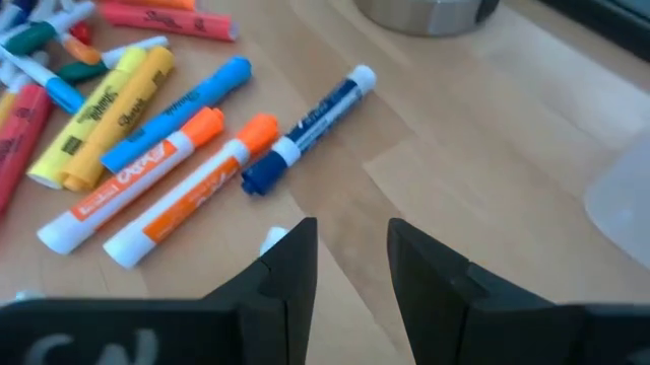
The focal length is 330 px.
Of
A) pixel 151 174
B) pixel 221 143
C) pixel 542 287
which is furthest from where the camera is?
pixel 221 143

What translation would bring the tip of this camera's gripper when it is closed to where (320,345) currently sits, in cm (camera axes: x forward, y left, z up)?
(5.2, 1.2, -6.1)

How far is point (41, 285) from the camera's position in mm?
177

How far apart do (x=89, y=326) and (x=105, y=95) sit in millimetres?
235

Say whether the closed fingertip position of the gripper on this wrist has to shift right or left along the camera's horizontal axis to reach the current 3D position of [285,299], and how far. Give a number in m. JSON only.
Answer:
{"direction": "left", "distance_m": 0.017}

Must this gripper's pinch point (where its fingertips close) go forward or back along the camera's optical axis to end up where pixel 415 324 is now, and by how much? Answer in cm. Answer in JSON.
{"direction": "back", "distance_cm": 2.6}

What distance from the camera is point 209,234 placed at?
7.49 inches

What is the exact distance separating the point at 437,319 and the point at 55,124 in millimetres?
277

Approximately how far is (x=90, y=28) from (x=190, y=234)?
0.752 ft

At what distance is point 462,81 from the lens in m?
0.249

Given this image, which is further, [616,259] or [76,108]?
[76,108]

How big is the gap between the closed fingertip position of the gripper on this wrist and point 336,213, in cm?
8.7

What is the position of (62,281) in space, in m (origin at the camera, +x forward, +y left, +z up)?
(0.178, 0.141, -0.053)

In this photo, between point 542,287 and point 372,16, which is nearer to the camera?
point 542,287

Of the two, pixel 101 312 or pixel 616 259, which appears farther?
pixel 616 259

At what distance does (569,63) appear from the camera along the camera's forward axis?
10.10 inches

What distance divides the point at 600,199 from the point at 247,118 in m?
0.229

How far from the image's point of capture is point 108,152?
0.662ft

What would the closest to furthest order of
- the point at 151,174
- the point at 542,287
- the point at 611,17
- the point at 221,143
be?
1. the point at 542,287
2. the point at 151,174
3. the point at 221,143
4. the point at 611,17

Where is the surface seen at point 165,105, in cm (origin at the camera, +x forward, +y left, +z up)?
(24.1, 11.5, 5.6)

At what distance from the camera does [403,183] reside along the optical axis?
206 mm

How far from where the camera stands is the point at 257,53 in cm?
26.7

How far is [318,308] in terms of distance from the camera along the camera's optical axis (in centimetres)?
17.0

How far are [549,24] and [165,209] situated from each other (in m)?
0.332

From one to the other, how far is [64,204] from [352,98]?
19.3 cm

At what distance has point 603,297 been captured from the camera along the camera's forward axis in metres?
0.170

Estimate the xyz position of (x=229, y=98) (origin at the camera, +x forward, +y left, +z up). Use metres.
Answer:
(0.242, 0.069, 0.061)
